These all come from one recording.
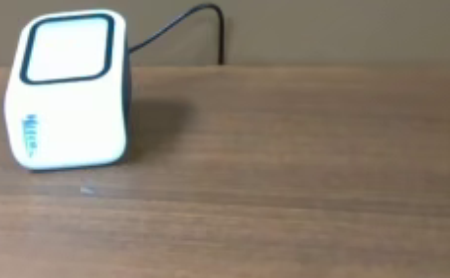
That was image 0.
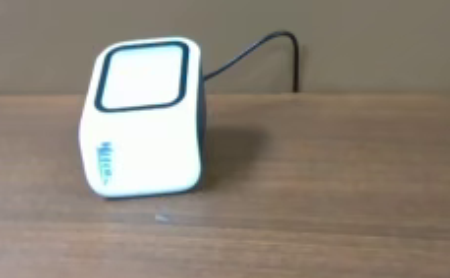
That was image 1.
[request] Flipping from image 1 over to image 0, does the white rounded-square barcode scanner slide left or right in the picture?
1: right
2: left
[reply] 2: left
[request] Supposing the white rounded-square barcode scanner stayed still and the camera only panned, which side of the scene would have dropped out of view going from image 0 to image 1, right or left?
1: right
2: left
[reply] 1: right
